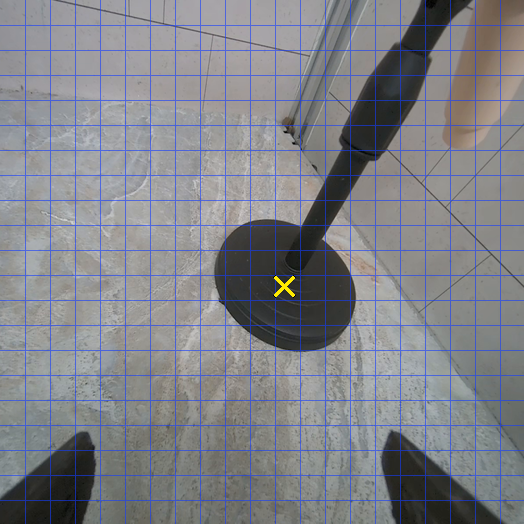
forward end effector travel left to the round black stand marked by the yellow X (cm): 14
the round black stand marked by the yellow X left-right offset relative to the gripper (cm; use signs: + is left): -4
